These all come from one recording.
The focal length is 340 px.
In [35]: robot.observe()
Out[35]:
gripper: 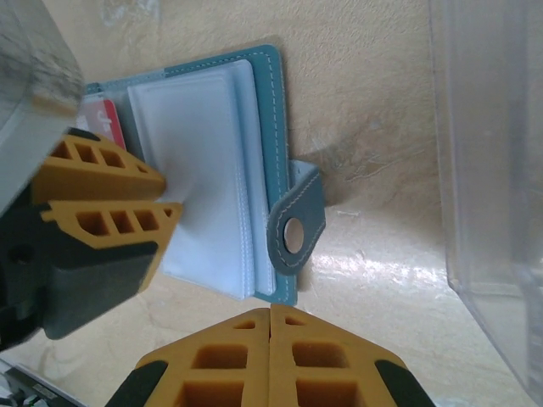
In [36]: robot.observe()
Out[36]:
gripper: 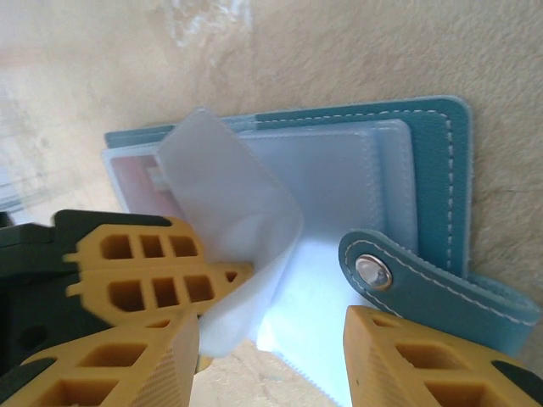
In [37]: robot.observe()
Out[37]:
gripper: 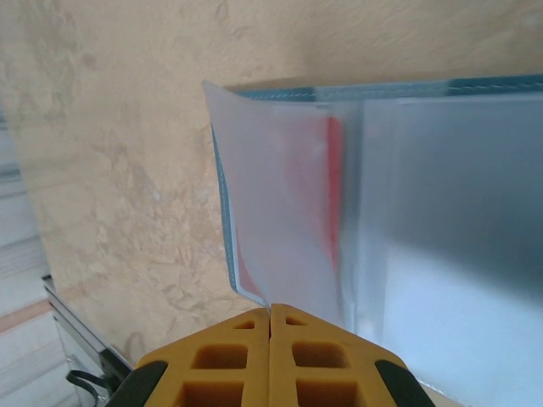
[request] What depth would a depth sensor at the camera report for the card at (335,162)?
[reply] 12.2 centimeters
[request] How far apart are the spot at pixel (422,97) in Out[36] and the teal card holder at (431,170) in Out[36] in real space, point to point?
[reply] 1.6 centimeters
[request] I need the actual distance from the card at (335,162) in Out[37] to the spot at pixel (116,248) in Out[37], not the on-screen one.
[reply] 23.8 centimeters
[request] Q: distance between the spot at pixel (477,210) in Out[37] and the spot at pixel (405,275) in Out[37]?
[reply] 3.3 centimeters
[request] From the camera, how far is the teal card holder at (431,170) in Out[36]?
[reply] 7.3 centimeters
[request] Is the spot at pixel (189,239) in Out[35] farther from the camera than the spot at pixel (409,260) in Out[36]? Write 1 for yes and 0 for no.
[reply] 1
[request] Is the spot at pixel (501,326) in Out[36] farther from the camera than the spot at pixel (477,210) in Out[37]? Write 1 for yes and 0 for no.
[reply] 0
